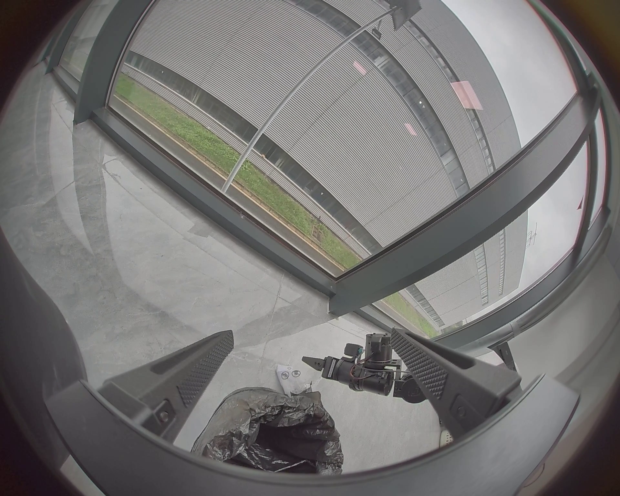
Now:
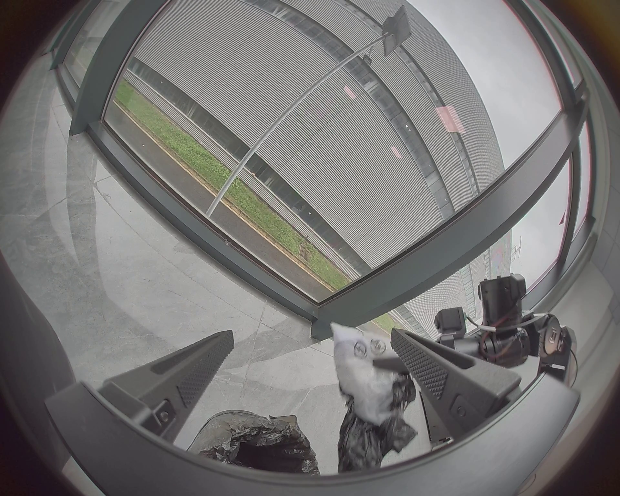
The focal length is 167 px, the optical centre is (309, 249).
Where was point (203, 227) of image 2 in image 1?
[217, 201]
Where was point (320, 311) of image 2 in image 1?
[338, 286]
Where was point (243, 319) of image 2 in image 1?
[261, 293]
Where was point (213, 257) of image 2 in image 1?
[228, 233]
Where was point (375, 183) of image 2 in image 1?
[391, 157]
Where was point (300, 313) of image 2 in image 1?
[315, 290]
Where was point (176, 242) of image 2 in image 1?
[190, 217]
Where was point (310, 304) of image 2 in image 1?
[328, 279]
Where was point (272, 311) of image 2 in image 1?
[288, 287]
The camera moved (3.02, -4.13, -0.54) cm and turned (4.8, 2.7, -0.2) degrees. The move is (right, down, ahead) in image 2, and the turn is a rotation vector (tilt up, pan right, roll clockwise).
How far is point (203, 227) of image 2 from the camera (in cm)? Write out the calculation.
In image 1: (217, 201)
Lens distortion: too large to triangulate
Estimated depth: about 51.0 cm
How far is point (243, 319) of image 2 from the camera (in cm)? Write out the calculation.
In image 1: (261, 293)
Lens distortion: too large to triangulate
Estimated depth: about 49.0 cm
